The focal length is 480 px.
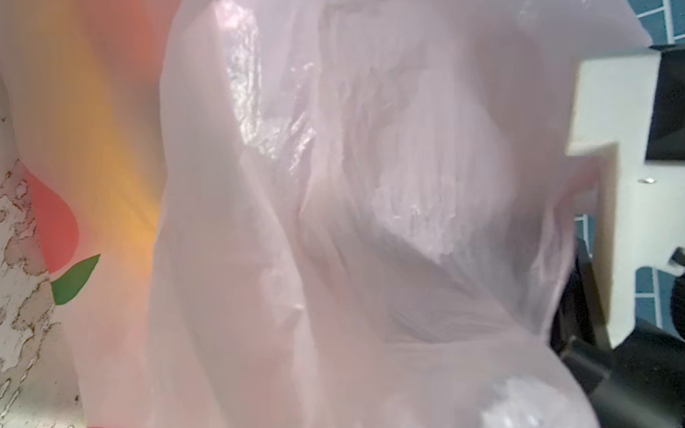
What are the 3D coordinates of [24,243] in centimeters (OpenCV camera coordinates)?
(-14.1, 1.2, 18.9)

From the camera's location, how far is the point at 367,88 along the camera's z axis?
0.178 m

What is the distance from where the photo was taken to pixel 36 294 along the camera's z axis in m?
0.191

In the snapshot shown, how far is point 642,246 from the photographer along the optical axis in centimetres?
18.0

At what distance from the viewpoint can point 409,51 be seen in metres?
0.187

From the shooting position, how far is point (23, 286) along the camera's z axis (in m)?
0.186

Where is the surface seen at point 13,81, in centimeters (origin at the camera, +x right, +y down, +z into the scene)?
(-14.7, -5.6, 19.0)

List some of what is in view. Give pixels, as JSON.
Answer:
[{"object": "film", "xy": [342, 135]}]

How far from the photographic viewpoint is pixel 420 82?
0.189 meters

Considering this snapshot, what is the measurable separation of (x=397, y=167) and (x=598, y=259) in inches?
2.78

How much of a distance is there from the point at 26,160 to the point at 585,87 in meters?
0.214

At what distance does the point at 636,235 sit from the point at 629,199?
12 mm

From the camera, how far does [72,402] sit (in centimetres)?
20.0

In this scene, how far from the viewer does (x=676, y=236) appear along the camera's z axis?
0.180 m

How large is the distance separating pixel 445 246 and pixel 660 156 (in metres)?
0.066
